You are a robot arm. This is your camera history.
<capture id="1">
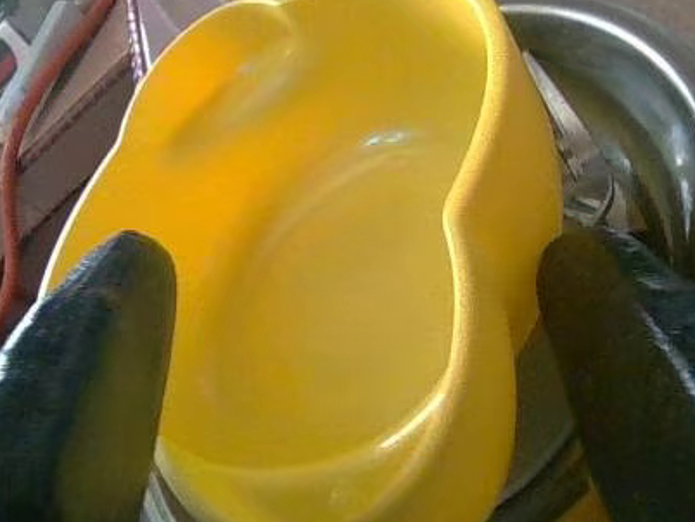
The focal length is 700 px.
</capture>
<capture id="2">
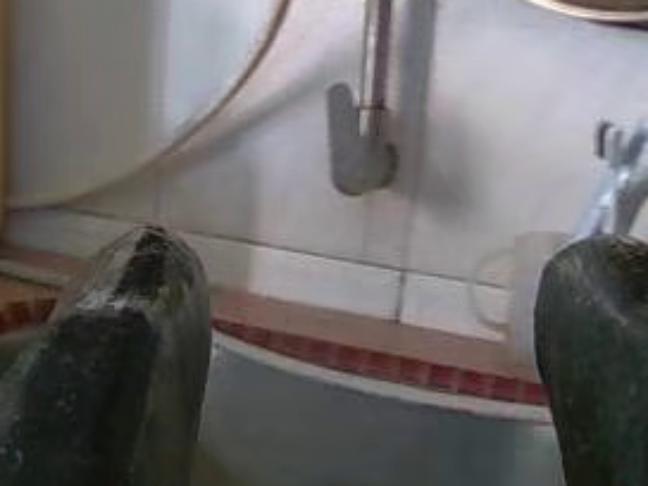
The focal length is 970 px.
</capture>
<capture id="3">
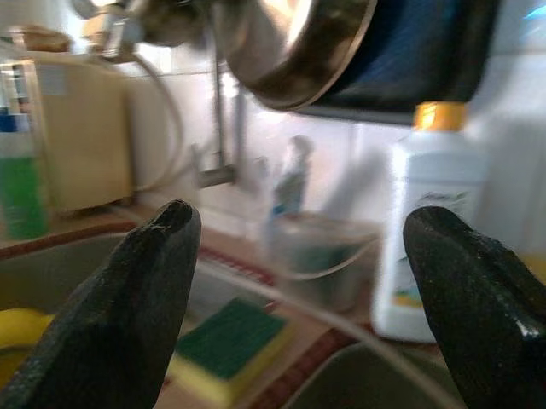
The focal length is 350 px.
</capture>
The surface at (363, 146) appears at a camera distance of 407 mm.
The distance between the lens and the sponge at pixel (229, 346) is 277 mm.
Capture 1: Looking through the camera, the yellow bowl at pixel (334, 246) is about 168 mm away.
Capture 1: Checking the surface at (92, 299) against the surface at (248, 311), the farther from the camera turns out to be the surface at (248, 311).
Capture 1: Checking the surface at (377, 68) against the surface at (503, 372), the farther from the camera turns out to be the surface at (377, 68).
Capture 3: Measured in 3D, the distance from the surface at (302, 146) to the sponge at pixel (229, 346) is 208 mm.
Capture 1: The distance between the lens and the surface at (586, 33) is 155 mm.
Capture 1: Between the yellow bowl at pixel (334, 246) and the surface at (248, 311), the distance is 27 mm.
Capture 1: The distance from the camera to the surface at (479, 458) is 90 mm.
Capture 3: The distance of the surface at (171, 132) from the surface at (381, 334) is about 499 mm.
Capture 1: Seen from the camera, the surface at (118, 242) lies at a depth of 94 mm.
